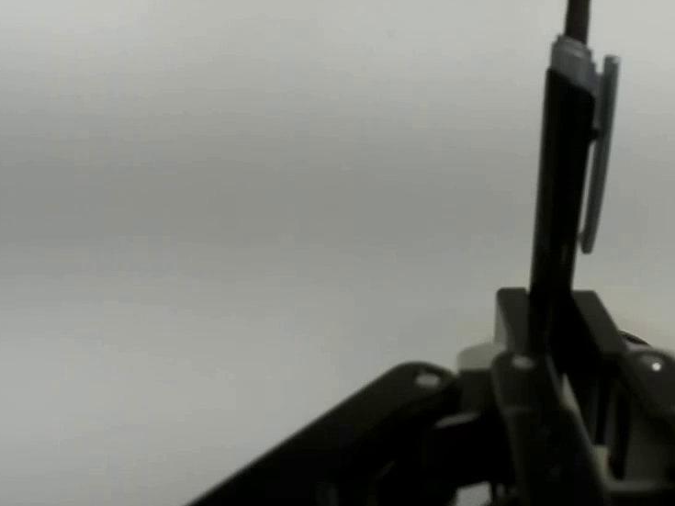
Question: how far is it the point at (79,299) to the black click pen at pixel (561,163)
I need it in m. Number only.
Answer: 0.341

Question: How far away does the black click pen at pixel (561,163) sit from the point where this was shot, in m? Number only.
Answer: 0.162

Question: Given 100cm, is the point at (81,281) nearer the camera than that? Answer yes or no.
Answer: Yes.

